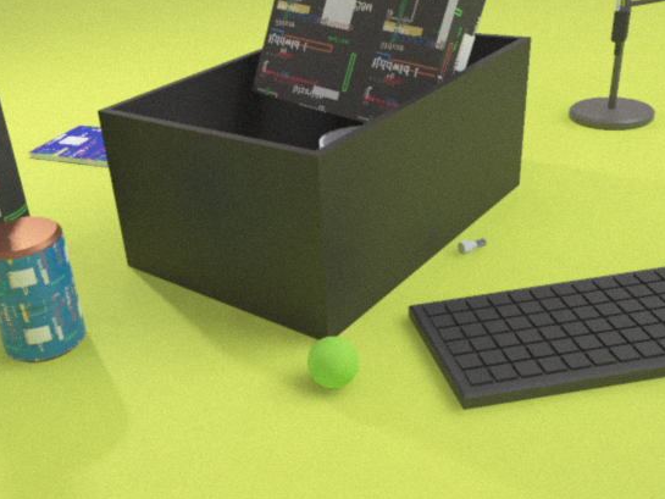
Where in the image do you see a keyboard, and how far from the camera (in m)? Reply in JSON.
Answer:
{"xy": [613, 328], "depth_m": 0.628}

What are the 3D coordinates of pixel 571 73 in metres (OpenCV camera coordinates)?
(0.384, -0.284, 1.294)

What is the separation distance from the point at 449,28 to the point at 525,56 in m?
0.15

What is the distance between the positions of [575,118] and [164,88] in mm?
593

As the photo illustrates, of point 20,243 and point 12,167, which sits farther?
point 12,167

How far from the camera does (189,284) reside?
735 mm

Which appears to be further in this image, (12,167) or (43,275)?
(12,167)

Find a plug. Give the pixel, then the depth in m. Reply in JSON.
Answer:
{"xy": [620, 27], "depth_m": 0.893}

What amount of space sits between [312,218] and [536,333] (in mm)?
199

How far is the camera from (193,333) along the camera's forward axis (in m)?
0.67

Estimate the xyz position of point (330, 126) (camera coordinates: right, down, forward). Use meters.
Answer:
(-0.004, -0.163, 1.017)

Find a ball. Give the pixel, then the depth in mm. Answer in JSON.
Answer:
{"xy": [333, 362], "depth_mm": 576}

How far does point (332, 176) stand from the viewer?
59.3 cm

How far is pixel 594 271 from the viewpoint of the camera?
740 mm

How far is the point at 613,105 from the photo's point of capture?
3.566 feet

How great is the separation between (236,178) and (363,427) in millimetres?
227

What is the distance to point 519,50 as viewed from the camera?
0.82m

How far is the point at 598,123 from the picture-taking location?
1057 millimetres

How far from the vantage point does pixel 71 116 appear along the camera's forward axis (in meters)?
1.26
